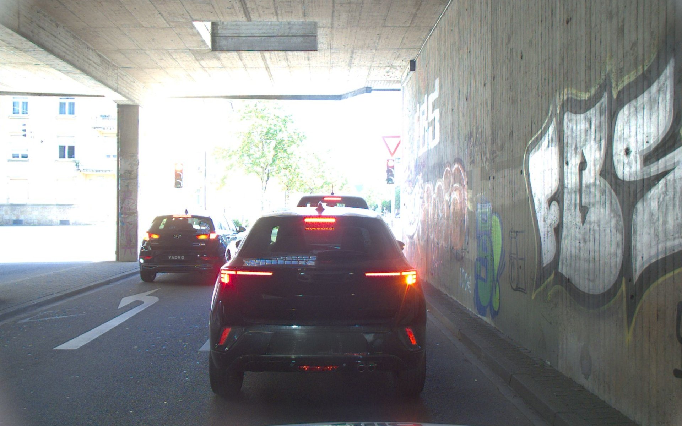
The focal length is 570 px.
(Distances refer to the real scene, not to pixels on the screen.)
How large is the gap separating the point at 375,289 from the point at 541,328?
239 cm

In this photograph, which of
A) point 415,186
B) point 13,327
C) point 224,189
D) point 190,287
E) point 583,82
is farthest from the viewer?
point 224,189

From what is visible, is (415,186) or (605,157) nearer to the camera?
(605,157)

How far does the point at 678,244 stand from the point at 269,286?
2807mm

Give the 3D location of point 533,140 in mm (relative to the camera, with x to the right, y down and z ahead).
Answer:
(1987, -704, 6093)

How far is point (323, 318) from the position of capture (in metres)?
4.25

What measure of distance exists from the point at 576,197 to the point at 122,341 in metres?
5.10

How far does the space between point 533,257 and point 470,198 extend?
2.64m

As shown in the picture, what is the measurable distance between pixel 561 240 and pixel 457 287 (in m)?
4.26

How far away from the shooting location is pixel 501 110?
7175 mm

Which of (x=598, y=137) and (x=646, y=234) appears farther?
(x=598, y=137)

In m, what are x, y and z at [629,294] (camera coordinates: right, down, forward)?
(2.06, 0.59, 4.18)

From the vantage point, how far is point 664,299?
12.3 ft

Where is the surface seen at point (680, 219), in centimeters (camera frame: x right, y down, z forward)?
(209, 6, 359)

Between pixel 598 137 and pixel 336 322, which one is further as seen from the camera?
pixel 598 137

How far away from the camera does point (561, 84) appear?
5.39 m

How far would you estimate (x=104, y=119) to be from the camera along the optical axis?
152ft

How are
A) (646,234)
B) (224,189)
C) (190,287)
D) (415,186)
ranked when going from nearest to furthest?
(646,234), (190,287), (415,186), (224,189)

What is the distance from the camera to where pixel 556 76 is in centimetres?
544

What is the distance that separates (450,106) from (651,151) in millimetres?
6196

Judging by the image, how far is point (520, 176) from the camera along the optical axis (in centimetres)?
651

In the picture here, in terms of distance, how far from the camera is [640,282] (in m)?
3.99

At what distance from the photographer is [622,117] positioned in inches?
169
